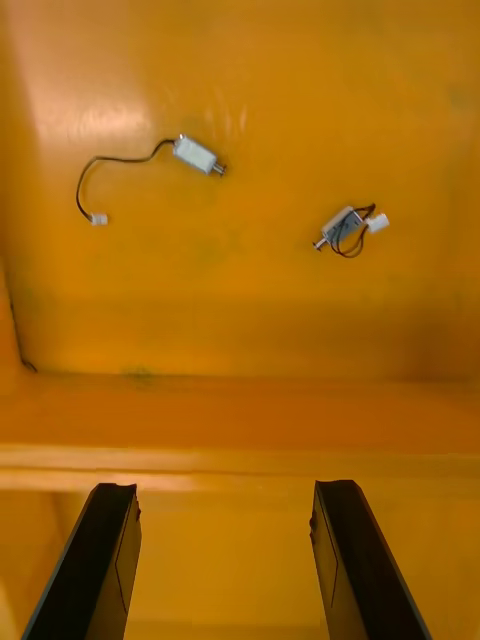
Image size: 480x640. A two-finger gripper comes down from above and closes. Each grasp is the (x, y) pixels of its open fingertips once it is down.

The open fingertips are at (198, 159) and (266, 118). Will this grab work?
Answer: No

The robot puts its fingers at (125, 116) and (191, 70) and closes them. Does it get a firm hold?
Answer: No

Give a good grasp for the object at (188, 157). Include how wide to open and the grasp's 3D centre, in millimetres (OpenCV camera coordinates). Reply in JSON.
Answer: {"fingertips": [[186, 186], [217, 130]], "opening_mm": 33, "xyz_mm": [-15, -80, 208]}

